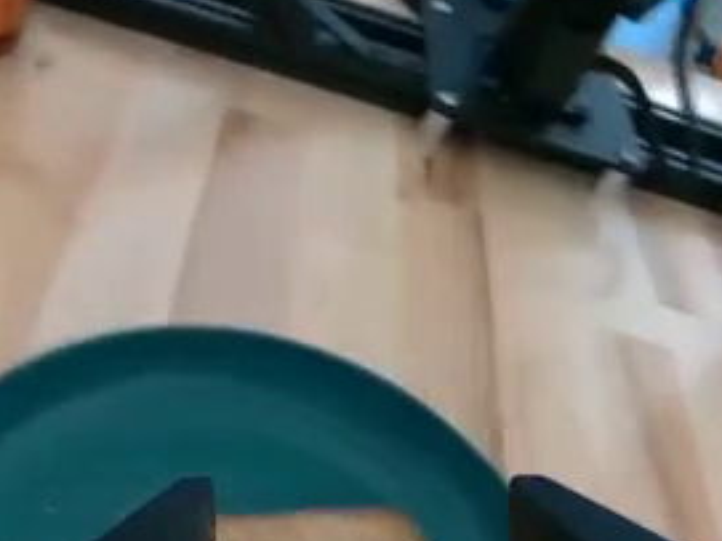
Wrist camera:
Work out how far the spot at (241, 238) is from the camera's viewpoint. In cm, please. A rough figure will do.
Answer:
~37 cm.
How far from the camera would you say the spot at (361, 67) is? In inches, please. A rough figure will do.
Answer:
~19 in.
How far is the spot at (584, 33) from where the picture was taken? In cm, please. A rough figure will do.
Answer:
~46 cm.
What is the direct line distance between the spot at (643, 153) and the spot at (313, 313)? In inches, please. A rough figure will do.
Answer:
~10 in.
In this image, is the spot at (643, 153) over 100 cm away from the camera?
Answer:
No.
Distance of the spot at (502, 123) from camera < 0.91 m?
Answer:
Yes.
